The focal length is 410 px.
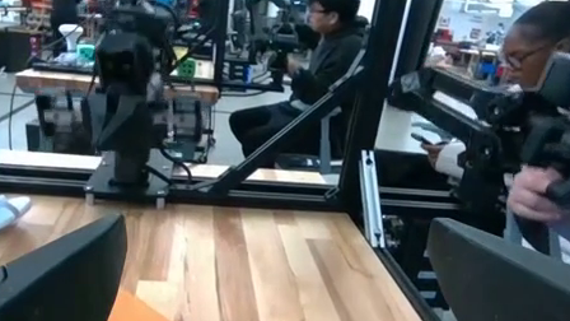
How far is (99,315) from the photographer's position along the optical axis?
8.7 centimetres

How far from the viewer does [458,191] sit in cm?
85.3

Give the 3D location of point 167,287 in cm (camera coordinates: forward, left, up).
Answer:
(48.0, 14.2, -15.2)

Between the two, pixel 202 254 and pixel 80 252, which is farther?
pixel 202 254

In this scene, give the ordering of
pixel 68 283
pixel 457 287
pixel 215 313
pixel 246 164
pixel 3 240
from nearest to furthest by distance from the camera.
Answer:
pixel 68 283
pixel 457 287
pixel 215 313
pixel 3 240
pixel 246 164

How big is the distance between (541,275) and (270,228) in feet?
1.967

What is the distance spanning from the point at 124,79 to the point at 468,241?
1.537 feet

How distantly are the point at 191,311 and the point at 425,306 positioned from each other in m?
0.289

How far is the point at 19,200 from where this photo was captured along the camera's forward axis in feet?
1.818

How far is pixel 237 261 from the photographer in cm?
56.0

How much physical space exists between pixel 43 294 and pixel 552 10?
1.379m

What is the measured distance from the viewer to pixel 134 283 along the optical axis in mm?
477

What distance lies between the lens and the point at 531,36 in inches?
46.12

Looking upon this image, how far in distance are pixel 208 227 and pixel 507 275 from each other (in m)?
0.585

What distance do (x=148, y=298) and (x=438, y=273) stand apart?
418 mm

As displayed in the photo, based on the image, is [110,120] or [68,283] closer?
[68,283]

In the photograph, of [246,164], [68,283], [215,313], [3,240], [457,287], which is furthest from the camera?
[246,164]

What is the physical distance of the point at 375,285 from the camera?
554mm

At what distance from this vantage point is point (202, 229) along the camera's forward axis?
0.628 m

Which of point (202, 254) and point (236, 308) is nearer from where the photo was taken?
point (236, 308)

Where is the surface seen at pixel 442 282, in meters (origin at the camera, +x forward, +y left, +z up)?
(0.105, -0.038, -0.030)

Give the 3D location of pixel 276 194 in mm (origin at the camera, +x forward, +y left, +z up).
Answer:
(744, 17, -61)

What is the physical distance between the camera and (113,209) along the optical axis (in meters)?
0.644
